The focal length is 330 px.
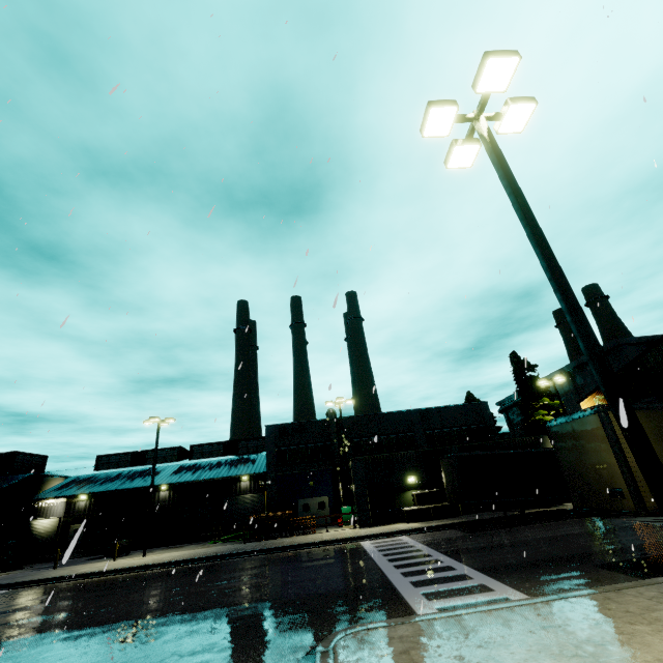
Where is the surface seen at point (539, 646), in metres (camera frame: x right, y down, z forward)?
(3.34, 5.07, 5.33)

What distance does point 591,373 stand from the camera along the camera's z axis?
153 feet

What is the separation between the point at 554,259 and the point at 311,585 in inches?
504

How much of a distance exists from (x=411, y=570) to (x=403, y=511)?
14021mm

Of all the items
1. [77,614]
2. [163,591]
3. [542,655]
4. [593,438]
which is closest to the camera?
[542,655]

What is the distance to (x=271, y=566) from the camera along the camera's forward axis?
16312mm

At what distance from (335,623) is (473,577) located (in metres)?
4.95

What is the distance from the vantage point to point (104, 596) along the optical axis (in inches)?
564

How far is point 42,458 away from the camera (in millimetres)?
39656

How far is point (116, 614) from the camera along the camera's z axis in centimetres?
1123

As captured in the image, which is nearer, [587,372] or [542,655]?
[542,655]

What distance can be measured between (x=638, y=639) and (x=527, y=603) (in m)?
2.22

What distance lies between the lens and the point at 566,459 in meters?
11.0

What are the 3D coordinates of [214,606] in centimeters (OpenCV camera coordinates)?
(-378, 893, 1077)

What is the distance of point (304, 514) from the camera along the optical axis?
3247 cm

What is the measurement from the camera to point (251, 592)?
12.0 m

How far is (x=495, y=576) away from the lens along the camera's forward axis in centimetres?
1021

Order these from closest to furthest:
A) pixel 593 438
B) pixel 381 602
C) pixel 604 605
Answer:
pixel 604 605 < pixel 381 602 < pixel 593 438

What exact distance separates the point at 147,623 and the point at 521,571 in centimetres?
1155

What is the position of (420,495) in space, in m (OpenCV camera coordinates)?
(6.70, 12.43, 25.09)

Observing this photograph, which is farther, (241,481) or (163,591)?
(241,481)

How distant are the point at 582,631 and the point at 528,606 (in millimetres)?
1468
